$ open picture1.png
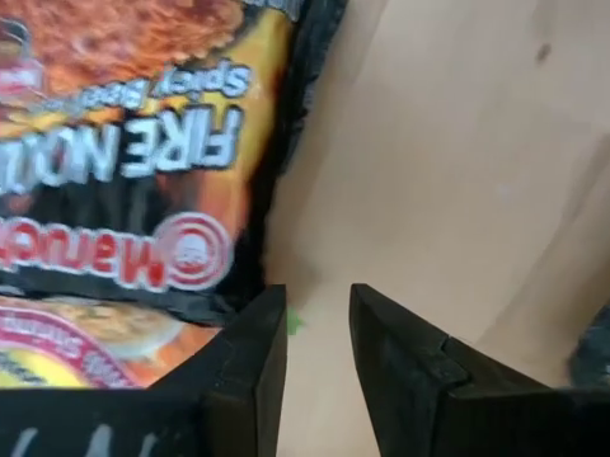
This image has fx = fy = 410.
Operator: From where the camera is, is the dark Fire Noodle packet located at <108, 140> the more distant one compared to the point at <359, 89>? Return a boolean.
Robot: false
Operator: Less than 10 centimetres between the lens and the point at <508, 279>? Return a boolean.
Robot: false
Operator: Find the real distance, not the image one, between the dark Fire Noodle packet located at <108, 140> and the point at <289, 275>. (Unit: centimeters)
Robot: 8.8 centimetres
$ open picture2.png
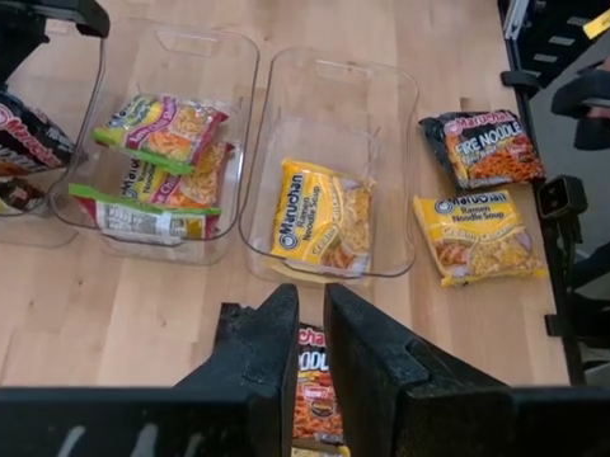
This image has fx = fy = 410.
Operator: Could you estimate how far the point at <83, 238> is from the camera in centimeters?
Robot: 44.2 centimetres
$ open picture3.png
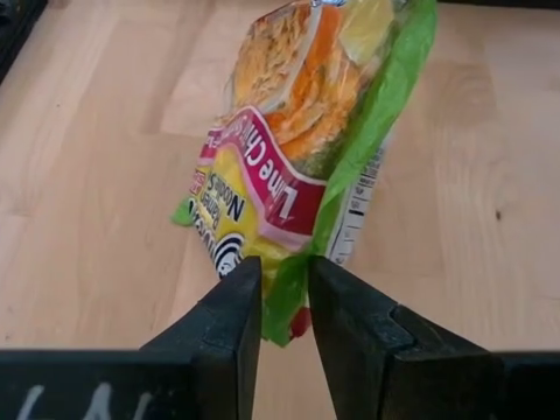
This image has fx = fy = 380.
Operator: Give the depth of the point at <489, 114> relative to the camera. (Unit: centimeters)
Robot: 25.3 centimetres
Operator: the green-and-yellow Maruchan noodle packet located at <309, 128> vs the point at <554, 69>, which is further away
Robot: the point at <554, 69>
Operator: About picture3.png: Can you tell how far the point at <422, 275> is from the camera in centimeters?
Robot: 20.3 centimetres
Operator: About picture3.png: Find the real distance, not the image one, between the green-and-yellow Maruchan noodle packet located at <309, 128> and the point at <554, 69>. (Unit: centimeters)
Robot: 26.1 centimetres
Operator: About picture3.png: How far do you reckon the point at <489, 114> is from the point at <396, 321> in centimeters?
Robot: 23.2 centimetres
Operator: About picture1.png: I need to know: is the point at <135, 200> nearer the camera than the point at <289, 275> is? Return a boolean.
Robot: true
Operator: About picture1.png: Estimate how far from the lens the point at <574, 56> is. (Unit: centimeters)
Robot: 13.9 centimetres
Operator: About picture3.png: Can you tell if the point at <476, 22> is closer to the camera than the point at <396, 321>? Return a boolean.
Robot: false
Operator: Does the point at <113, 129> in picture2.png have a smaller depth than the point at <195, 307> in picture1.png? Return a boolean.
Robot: false
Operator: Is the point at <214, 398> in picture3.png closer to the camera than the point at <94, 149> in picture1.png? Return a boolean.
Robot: true
